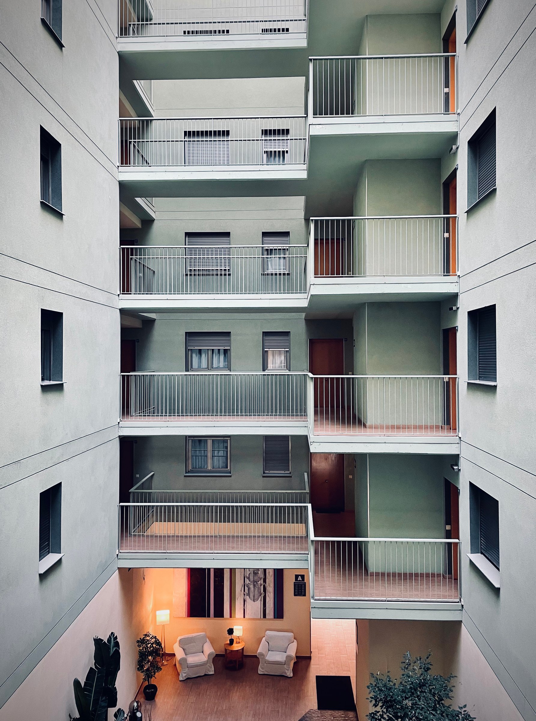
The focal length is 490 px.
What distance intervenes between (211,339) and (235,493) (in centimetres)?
417

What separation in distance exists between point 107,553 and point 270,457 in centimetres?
526

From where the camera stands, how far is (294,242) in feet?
43.7

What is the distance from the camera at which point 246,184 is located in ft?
34.5

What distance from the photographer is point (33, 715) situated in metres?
6.11

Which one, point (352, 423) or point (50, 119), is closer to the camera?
point (50, 119)

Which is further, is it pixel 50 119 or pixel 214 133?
pixel 214 133

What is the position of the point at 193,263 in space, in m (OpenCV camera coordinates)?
(-2.00, -2.61, 13.30)

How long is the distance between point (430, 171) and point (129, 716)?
11.5 m

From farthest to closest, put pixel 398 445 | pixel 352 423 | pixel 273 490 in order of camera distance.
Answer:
pixel 273 490, pixel 352 423, pixel 398 445

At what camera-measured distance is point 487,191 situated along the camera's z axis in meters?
6.79

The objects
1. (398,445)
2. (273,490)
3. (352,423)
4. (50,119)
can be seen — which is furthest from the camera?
(273,490)

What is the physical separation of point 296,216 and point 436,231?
204 inches

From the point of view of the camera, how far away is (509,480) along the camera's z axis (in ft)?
19.5

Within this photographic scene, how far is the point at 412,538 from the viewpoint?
343 inches

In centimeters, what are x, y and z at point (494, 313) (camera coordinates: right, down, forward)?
(313, -65, 684)

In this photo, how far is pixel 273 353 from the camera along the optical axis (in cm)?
1347

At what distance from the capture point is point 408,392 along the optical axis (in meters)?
9.16

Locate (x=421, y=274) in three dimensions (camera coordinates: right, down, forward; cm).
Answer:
(276, -155, 892)

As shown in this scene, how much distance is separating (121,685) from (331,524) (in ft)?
18.5

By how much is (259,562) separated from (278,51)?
10.1 metres

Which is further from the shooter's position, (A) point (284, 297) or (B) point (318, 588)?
(A) point (284, 297)

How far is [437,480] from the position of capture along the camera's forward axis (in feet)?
29.4
